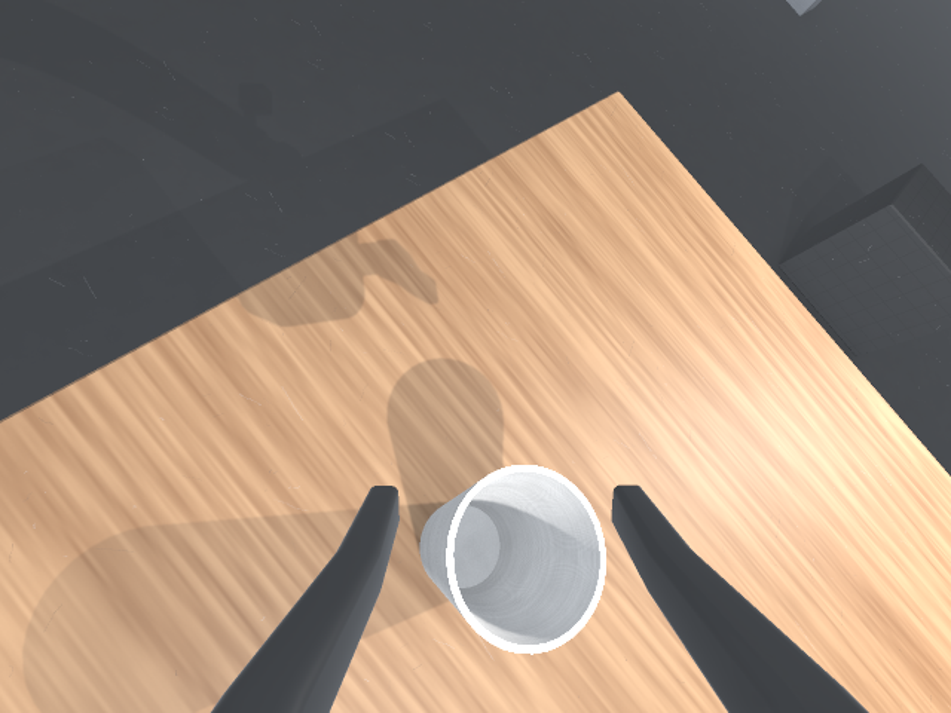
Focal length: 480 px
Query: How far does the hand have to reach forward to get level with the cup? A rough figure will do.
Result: 0.11 metres.
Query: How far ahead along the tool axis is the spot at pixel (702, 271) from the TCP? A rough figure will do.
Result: 0.31 metres.
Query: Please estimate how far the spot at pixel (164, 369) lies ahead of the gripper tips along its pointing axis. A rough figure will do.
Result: 0.13 metres.
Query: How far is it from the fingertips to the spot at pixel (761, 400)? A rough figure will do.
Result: 0.36 metres.
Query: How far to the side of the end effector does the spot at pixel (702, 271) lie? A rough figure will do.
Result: Right: 0.20 metres.
